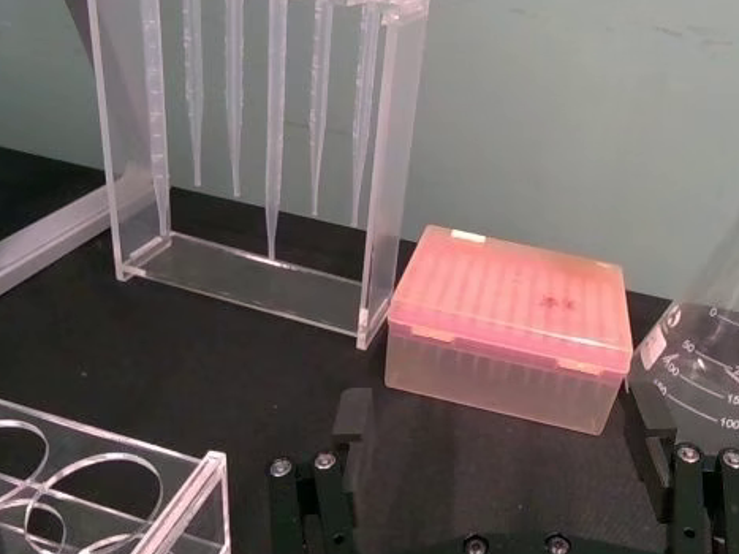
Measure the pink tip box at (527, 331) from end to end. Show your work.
Physical size ≈ 11.5 cm
Edge pixels: (392, 300), (629, 355)
Size in the image = √((629 − 392)² + (355 − 300)²) = 243 px
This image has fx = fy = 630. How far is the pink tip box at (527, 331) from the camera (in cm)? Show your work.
Distance = focal length × physical size / size in the image = 630 × 11.5 / 243 = 29.8 cm
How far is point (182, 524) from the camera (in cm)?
15.7
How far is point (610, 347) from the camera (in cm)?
29.1
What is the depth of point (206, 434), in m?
0.275
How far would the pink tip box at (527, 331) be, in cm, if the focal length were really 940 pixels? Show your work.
Distance = focal length × physical size / size in the image = 940 × 11.5 / 243 = 44.5 cm
